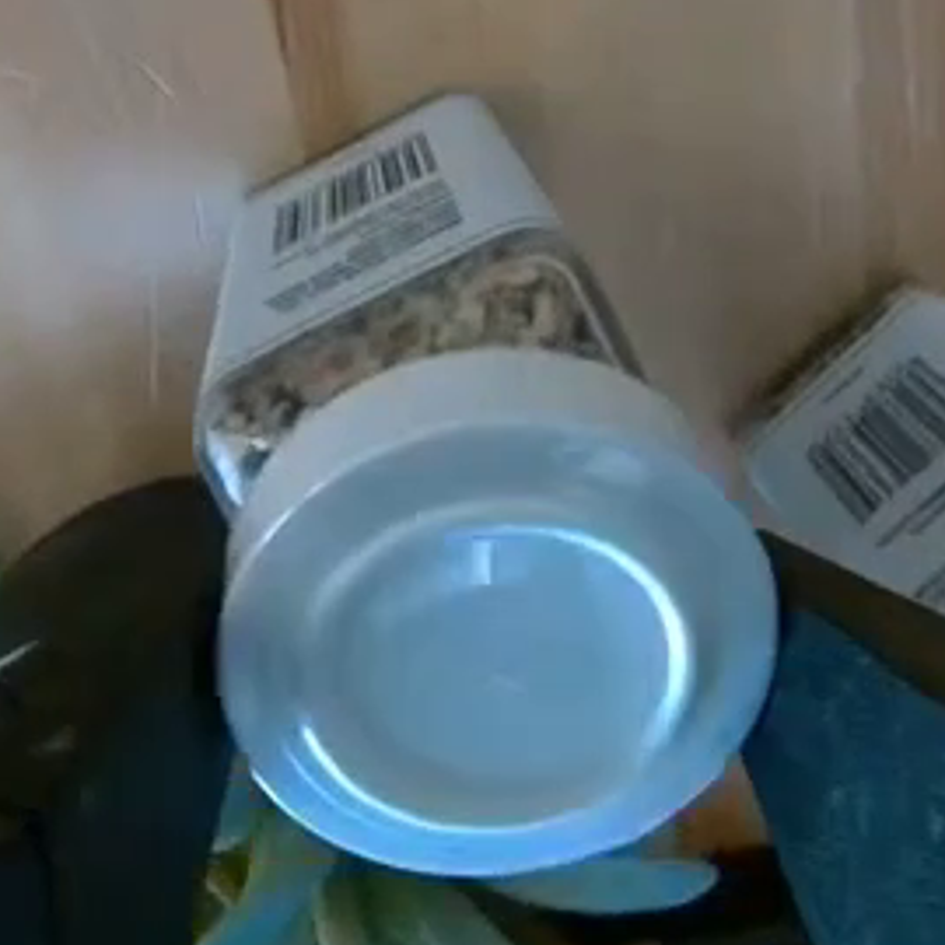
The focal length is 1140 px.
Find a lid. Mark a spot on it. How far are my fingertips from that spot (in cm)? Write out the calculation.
Where the fingertips would meet: pixel (472, 583), depth ≈ 11.0 cm
Lid: pixel (495, 617), depth ≈ 8.6 cm
Forward = object depth - fingertip depth = 8.6 - 11.0 = -2.4 cm
Right of the fingertips ≈ 0.0 cm
Down from the fingertips ≈ -0.1 cm
Total distance = √(forward² + right² + down²) = √((-2.4)² + 0.0² + (-0.1)²) = 2.4 cm
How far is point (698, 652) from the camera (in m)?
0.087
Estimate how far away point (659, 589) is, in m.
0.085
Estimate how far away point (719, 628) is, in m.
0.087
